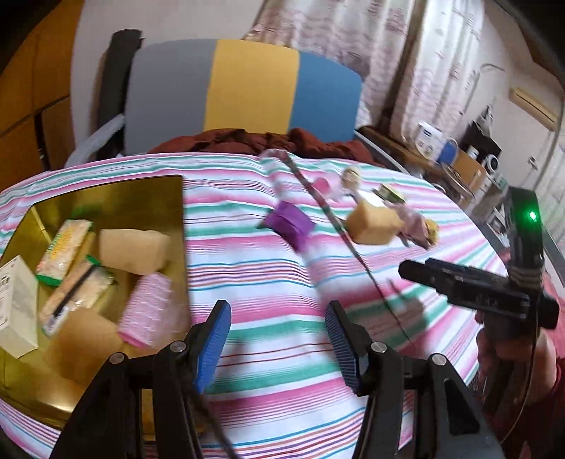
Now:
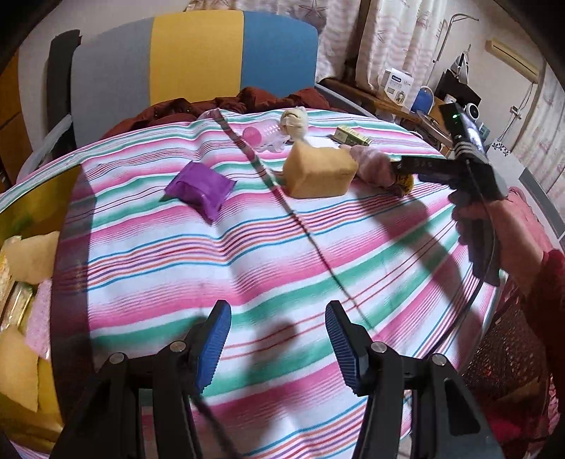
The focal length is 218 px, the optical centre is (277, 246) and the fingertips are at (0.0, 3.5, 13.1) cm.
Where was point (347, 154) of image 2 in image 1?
[396, 214]
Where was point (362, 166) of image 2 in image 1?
[402, 222]
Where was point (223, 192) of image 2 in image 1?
[308, 230]
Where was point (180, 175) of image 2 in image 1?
[277, 210]
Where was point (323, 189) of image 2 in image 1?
[377, 239]
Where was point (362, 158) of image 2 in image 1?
[403, 216]
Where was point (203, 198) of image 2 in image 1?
[296, 233]
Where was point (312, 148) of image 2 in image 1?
[373, 207]
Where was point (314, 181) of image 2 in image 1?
[373, 233]
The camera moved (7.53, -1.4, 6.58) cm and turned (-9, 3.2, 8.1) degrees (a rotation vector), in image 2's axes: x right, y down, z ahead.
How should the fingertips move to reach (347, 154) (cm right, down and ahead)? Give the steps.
In image 1: (396, 214)
Lens distortion: too large to triangulate
Depth by eye ~ 23.7 cm
Right of the camera ~ 8.5 cm
Down from the camera ~ -11.2 cm
Offset = (right, down, depth) - fingertips = (8.5, -11.2, 23.7) - (0.0, 3.5, 13.1) = (8.5, -14.7, 10.6) cm
Is that point where the fingertips would close? no
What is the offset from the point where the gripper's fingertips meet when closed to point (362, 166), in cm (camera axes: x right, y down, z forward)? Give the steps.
In image 1: (402, 222)
Lens distortion: too large to triangulate
Depth by eye ~ 28.4 cm
Right of the camera ~ 12.4 cm
Down from the camera ~ -11.7 cm
Offset = (right, down, depth) - fingertips = (12.4, -11.7, 28.4) - (0.0, 3.5, 13.1) = (12.4, -15.2, 15.3) cm
Is that point where the fingertips would close? no
